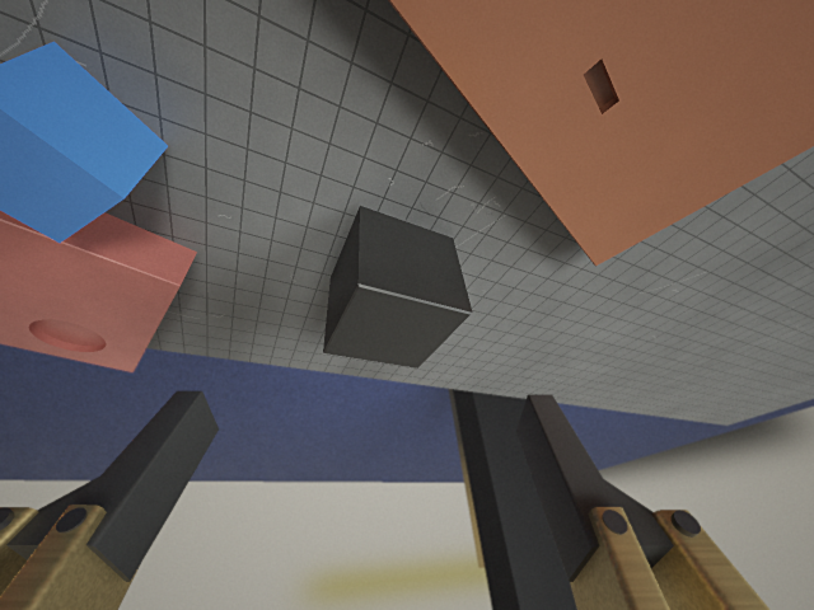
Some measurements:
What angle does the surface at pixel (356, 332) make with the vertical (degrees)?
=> 90
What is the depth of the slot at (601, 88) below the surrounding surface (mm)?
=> 4
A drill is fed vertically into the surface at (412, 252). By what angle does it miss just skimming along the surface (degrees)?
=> 0
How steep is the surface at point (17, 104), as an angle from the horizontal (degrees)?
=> 90
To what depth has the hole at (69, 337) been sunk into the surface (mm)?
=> 4
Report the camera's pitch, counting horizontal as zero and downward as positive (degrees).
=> 39
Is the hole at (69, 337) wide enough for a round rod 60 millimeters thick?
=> no
